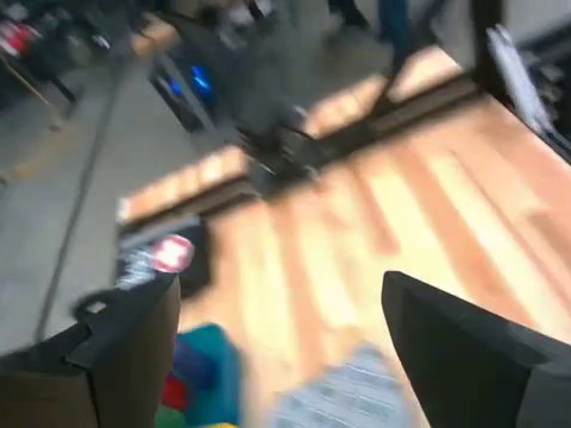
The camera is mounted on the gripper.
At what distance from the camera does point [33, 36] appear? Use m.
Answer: 3.76 metres
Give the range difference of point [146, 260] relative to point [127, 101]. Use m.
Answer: -3.04 metres
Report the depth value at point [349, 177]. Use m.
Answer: 0.67 metres
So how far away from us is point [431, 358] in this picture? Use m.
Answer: 0.08 metres
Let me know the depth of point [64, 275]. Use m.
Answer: 2.32 metres
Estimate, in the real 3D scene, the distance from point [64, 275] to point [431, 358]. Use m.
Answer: 2.68 metres
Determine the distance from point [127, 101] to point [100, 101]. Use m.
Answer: 0.51 metres
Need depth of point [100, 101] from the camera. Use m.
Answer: 3.97 metres
